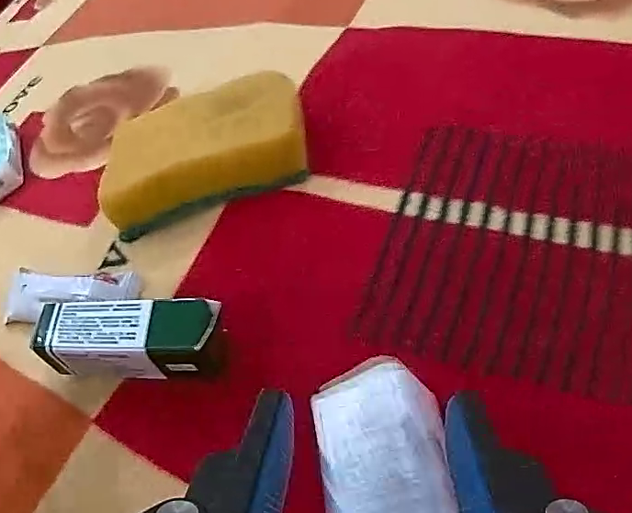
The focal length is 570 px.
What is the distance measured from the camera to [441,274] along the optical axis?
205 millimetres

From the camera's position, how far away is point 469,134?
0.245 m

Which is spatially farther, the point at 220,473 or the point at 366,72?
the point at 366,72

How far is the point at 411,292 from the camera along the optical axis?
0.205 m

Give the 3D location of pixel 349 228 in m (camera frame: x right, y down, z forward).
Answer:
(0.014, -0.011, 0.231)

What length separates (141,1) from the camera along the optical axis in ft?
1.518

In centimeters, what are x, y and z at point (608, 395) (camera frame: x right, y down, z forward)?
(9.3, 4.5, 16.0)

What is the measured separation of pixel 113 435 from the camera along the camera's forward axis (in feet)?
0.656

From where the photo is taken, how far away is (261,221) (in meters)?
0.246

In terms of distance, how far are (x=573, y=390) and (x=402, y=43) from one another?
0.711 feet

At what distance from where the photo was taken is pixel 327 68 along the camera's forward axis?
1.005 ft

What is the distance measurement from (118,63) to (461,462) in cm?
39.4

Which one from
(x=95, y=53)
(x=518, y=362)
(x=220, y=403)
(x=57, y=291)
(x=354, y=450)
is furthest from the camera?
(x=95, y=53)

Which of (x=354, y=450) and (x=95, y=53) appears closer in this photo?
(x=354, y=450)

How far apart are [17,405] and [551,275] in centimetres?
23.0

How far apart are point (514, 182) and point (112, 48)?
1.132 feet

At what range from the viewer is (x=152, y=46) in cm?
39.4

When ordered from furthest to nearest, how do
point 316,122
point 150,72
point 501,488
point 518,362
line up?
point 150,72 > point 316,122 > point 518,362 > point 501,488

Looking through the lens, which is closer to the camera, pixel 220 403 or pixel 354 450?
pixel 354 450

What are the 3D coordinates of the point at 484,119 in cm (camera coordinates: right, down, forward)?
(7.7, -6.3, 24.9)

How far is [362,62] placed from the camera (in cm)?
30.1

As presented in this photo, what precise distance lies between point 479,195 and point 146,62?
26.9 cm

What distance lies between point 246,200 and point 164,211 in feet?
0.125
